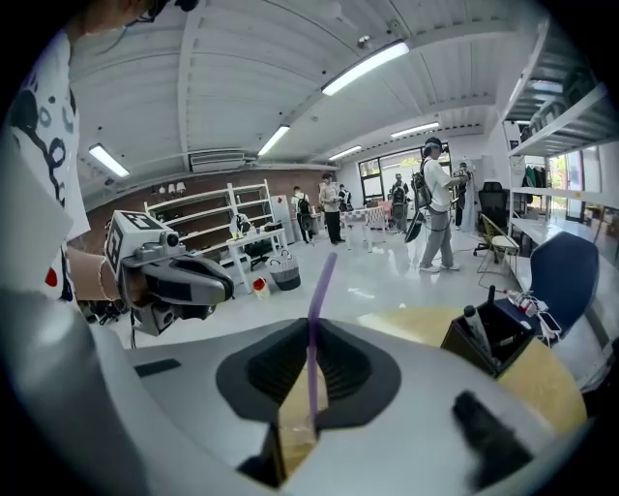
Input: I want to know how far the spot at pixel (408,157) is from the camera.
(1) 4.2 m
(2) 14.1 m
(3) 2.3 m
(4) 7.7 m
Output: (1)
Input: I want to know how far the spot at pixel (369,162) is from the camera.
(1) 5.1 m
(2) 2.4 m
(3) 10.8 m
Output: (1)
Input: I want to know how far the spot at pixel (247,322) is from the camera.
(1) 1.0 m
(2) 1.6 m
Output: (2)
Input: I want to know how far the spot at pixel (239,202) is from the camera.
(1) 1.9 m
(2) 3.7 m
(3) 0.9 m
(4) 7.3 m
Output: (2)
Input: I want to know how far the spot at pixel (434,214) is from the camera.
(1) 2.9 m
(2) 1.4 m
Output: (2)
